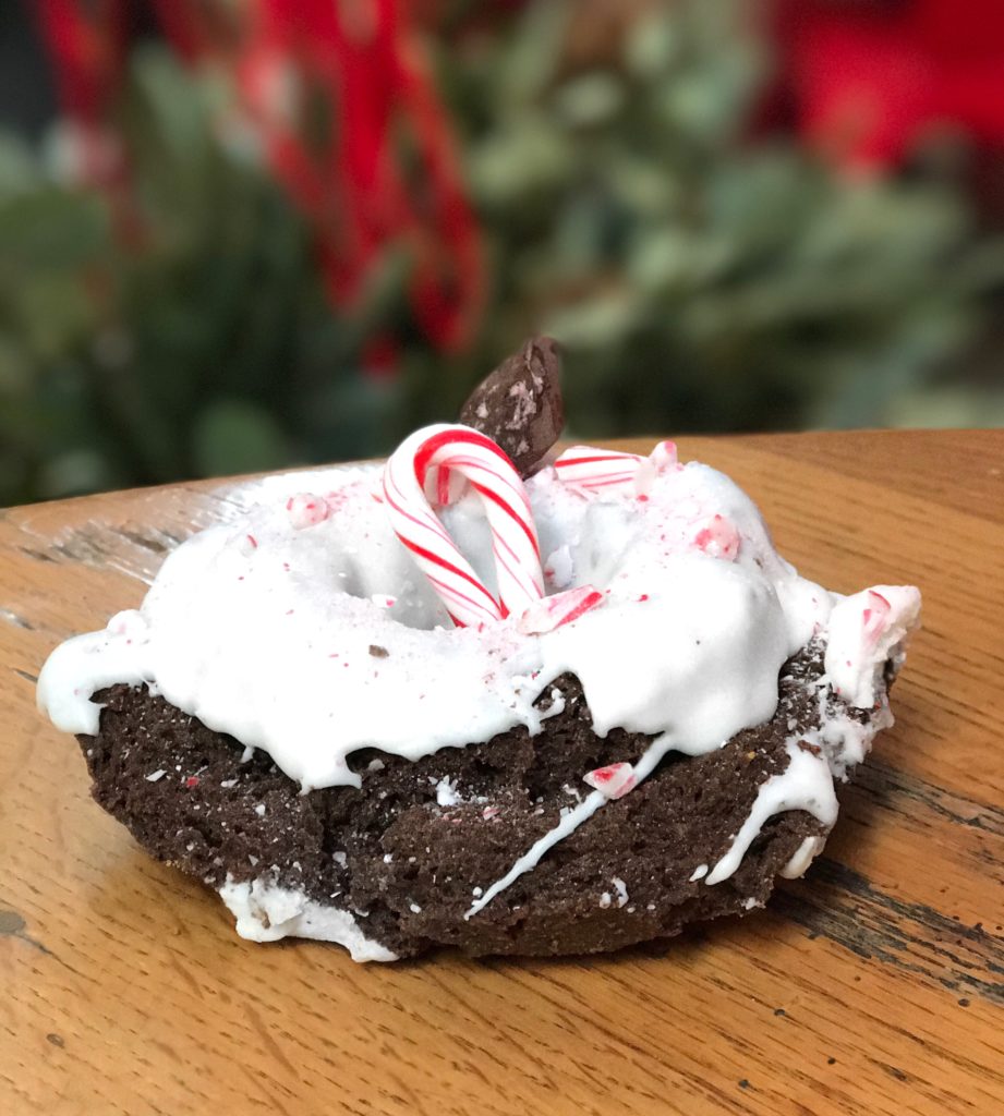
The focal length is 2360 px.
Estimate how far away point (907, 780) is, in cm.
28.1
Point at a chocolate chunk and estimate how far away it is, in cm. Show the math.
Location: (520, 404)
Edge pixels: (519, 474), (537, 337)
Apparent span = sqrt((537 - 519)^2 + (474 - 337)^2) = 138 px
Real span ≈ 1.6 cm
Depth = focal length * real span / apparent span = 2360 * 1.6 / 138 = 27.4 cm
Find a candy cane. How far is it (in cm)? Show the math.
Location: (430, 536)
Edge pixels: (419, 431), (510, 611)
Apparent span = sqrt((510 - 419)^2 + (611 - 431)^2) = 202 px
Real span ≈ 2.3 cm
Depth = focal length * real span / apparent span = 2360 * 2.3 / 202 = 26.9 cm
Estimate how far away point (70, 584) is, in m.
0.325
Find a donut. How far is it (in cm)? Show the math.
Location: (487, 694)
Edge pixels: (51, 714), (896, 675)
Apparent span = sqrt((896 - 51)^2 + (714 - 675)^2) = 846 px
Real span ≈ 9.0 cm
Depth = focal length * real span / apparent span = 2360 * 9.0 / 846 = 25.1 cm
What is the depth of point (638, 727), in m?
0.245
